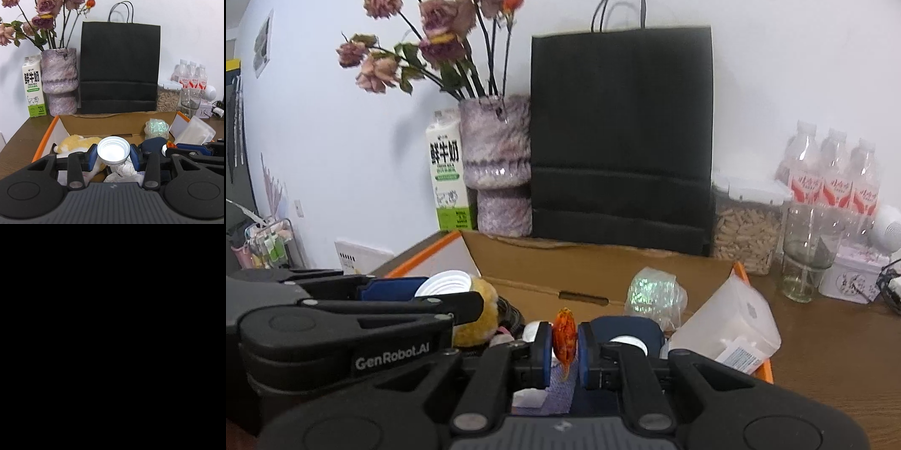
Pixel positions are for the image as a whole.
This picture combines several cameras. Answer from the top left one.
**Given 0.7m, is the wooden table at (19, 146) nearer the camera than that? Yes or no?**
yes

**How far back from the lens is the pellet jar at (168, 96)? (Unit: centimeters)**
The camera is 43.9cm from the pellet jar at (168, 96).

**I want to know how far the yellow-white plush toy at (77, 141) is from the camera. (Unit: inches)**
It's about 8.2in away.

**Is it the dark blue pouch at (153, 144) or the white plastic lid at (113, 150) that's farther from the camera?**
Farther: the dark blue pouch

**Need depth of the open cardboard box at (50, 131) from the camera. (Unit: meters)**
About 0.236m.

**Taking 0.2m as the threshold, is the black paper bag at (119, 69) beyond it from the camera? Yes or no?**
yes

